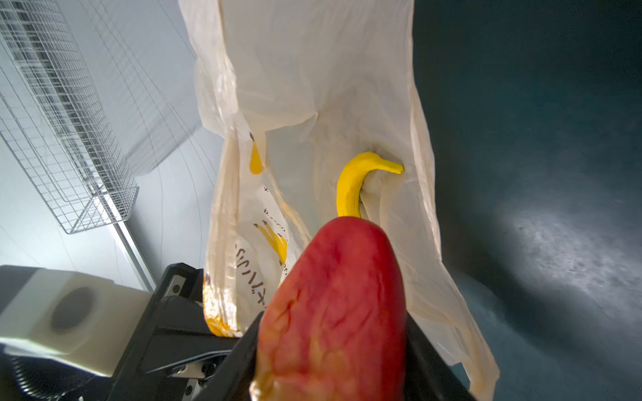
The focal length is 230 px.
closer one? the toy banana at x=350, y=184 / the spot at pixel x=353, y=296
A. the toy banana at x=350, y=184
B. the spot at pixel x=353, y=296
B
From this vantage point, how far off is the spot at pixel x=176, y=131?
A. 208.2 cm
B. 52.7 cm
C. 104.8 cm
B
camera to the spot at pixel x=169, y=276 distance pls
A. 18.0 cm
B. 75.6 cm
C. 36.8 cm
A
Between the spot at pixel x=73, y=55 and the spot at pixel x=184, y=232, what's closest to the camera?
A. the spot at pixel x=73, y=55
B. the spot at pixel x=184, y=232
A
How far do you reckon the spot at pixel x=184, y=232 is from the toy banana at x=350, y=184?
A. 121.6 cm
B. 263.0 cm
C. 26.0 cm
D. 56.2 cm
D
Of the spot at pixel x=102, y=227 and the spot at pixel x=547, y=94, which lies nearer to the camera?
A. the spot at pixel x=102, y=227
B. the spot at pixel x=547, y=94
B
